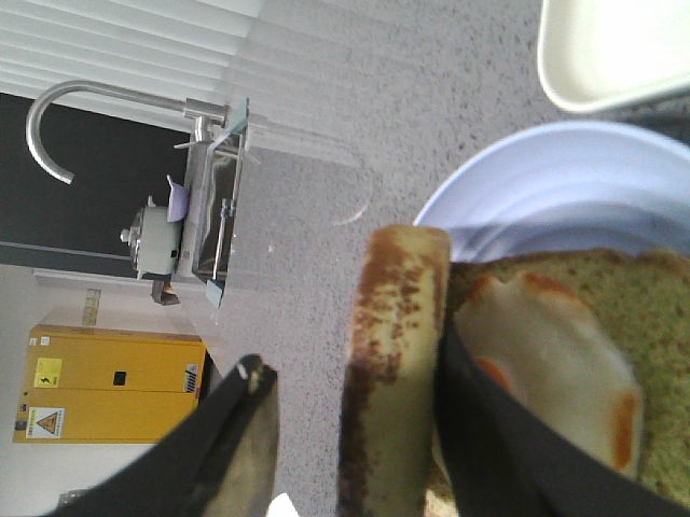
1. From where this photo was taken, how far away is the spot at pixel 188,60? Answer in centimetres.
115.8 cm.
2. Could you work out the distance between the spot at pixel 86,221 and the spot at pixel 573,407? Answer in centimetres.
183.8 cm.
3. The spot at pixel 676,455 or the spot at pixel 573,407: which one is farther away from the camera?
The spot at pixel 573,407.
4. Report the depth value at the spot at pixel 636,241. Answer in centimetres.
18.1 cm.
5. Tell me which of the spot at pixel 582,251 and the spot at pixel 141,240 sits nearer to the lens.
The spot at pixel 582,251.
